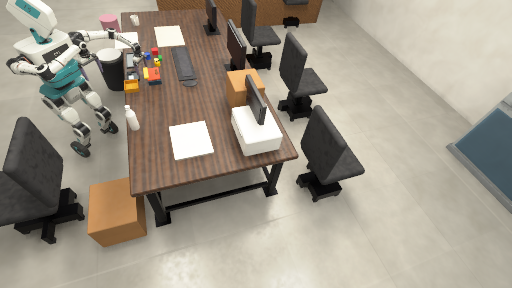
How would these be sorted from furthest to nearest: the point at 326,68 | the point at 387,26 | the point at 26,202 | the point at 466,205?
the point at 387,26 → the point at 326,68 → the point at 466,205 → the point at 26,202

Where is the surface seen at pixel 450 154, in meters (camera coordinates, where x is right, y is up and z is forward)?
(2.576, -0.139, 3.326)

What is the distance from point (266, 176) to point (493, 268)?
2.36 m

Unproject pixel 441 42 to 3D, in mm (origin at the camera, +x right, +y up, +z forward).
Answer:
(2909, 1592, 3939)

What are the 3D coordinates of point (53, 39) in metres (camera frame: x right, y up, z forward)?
(-1.511, 0.780, 1.874)

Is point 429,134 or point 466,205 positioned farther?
point 429,134

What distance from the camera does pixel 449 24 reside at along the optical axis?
3.78m

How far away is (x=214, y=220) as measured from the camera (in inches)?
95.87

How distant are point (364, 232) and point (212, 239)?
59.23 inches

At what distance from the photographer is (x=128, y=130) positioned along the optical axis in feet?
6.73

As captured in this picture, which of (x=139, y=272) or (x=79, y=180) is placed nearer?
(x=139, y=272)

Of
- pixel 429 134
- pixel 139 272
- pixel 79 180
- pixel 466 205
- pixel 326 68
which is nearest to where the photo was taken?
pixel 139 272

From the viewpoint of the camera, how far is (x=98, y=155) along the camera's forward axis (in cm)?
274.9

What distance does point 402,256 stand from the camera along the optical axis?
241.1 cm

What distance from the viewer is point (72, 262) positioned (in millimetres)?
2087

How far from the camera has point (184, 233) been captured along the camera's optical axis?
7.640 ft

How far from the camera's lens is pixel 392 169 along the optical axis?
120.61 inches

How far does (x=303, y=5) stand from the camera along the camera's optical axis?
4912 mm

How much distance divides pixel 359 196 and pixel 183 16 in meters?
3.15

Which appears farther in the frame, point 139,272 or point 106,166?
point 106,166

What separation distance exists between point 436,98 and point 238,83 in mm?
3649

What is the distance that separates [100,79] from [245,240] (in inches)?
117.62

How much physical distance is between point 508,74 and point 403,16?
193.2 centimetres
